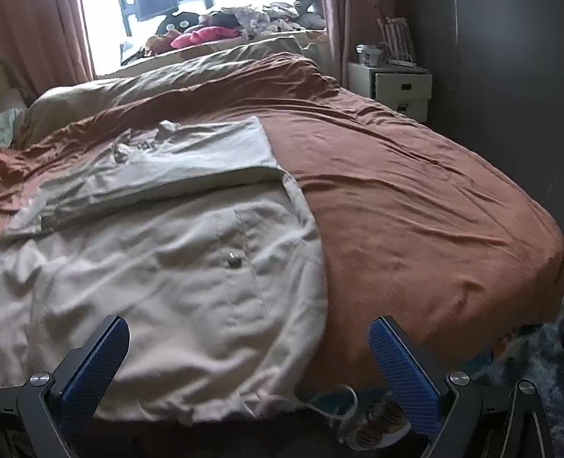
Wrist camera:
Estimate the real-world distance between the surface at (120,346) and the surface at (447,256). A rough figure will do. 339 millimetres
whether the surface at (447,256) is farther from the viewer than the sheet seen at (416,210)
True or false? false
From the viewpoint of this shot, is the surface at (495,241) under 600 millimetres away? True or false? true
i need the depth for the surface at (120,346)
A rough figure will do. 93 millimetres
